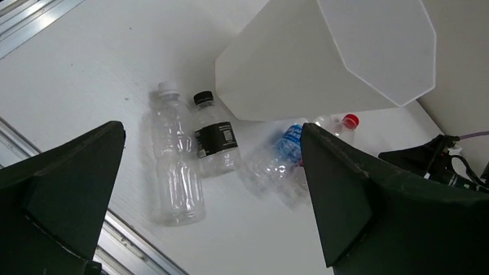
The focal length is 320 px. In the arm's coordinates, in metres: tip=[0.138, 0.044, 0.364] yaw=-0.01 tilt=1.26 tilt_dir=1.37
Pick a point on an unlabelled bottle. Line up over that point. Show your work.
Unlabelled bottle: at (182, 201)
Spot straight below the gripper: (87, 175)
Gap right in the image: about 0.119 m
Gap up in the image: about -0.033 m
Image right, in the arm's axes = (cos(yaw), sin(yaw)) = (cos(-0.01), sin(-0.01)) = (1.000, -0.010)
Image up, in the arm's axes = (-sin(yaw), cos(yaw)) = (0.010, 1.000)
Move = gap right * image right + gap up * image up = 0.119 * (1.000, -0.010) + (-0.033) * (0.010, 1.000) = (0.119, -0.034) m
Target = tip + move = (0.138, 0.044) + (0.119, -0.034) = (0.257, 0.010) m
Distance to move = sqrt(0.119^2 + (-0.034)^2) = 0.124 m
Lined up to begin with (within 0.02 m)? 0.124 >= 0.02, so no
